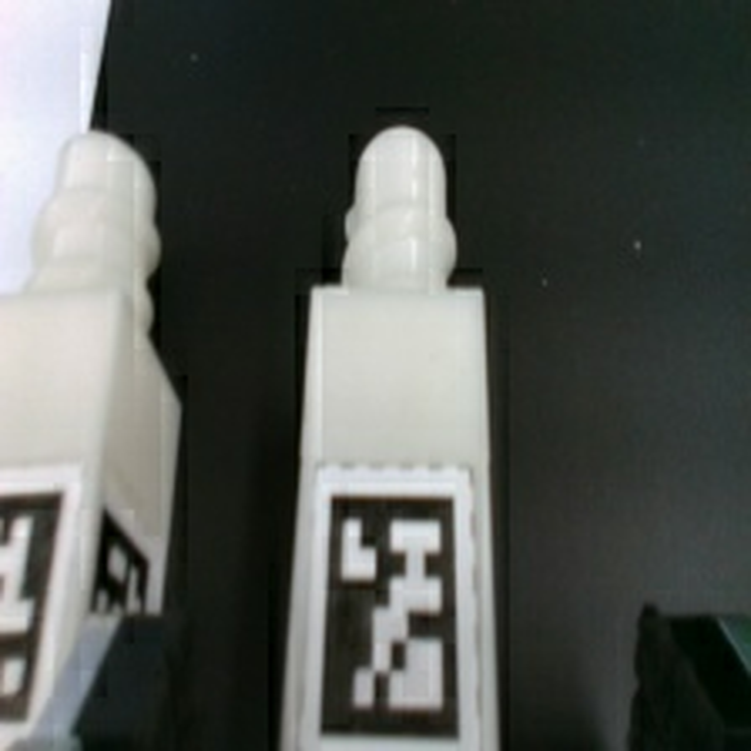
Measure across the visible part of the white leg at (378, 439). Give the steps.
Actual size ≈ 3.0 cm
Opposite edges: (303, 439), (487, 439)
Apparent size = 487 - 303 = 184 px
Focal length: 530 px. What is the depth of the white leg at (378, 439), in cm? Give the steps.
Distance from the camera = focal length · actual size / apparent size = 530 · 3.0 / 184 = 8.6 cm
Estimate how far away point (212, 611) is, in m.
0.109
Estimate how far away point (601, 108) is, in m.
0.142
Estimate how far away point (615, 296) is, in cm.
12.7
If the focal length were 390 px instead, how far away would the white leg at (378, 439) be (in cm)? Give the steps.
Distance from the camera = focal length · actual size / apparent size = 390 · 3.0 / 184 = 6.4 cm
